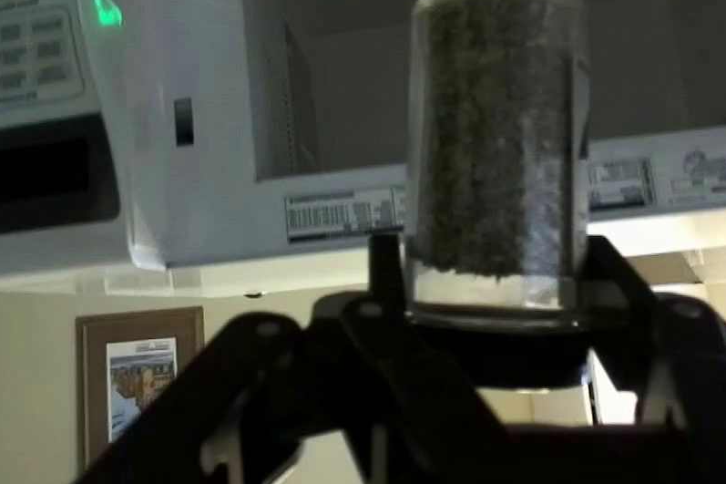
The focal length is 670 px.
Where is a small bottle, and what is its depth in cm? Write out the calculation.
Pixel: (495, 232)
Edges: (409, 150), (586, 155)
Size in the image = sqrt((586 - 409)^2 + (155 - 150)^2) = 177 px
Actual size ≈ 4.2 cm
Distance = focal length * actual size / size in the image = 670 * 4.2 / 177 = 15.9 cm
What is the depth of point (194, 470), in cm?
8.6
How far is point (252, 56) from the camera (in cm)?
34.2
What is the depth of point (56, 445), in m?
2.436
